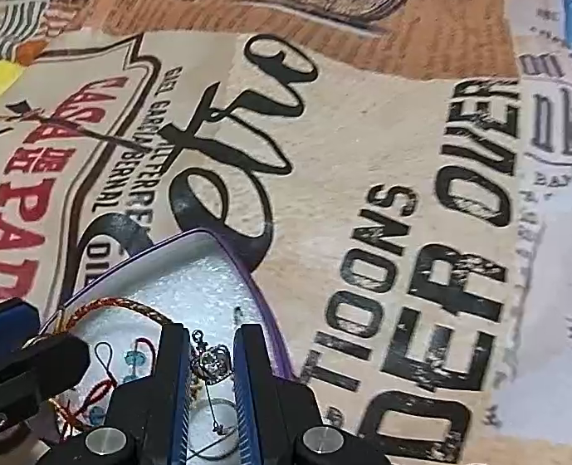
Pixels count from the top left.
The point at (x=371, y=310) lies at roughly 20.0 cm from the camera.
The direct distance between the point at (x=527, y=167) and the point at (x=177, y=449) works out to 22.6 cm.
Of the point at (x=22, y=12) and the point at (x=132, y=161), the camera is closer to the point at (x=132, y=161).
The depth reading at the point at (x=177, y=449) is 8.0 cm.
